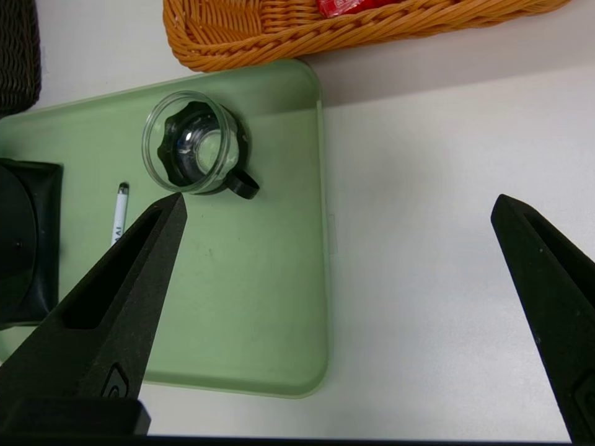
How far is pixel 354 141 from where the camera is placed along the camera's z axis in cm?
31.2

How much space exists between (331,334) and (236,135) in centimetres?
16.9

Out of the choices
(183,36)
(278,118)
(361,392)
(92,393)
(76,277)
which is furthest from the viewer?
(76,277)

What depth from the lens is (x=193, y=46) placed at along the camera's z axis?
0.260m

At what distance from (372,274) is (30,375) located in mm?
260

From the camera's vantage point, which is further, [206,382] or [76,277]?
[76,277]

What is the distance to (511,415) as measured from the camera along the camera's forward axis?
267 millimetres

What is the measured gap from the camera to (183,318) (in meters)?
0.357

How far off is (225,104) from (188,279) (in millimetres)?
156

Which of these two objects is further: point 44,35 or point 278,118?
point 44,35

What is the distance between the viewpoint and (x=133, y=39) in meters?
0.392

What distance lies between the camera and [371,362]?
0.987 ft

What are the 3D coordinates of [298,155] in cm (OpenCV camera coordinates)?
(0.1, -5.5, 32.6)

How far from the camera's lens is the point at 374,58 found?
309mm

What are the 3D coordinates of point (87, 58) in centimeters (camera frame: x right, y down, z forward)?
(-21.5, -16.8, 41.2)

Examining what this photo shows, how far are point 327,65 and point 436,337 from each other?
0.736 ft

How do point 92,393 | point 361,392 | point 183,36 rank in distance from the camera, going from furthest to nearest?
1. point 361,392
2. point 183,36
3. point 92,393

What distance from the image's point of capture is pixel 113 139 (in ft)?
1.286

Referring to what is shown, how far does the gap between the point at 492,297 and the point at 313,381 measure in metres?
0.148

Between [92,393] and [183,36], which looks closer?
[92,393]

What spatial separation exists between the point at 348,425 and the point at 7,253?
0.353m

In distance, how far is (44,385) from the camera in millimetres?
62

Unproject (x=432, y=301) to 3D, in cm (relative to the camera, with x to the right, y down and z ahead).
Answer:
(9.8, 5.7, 28.7)
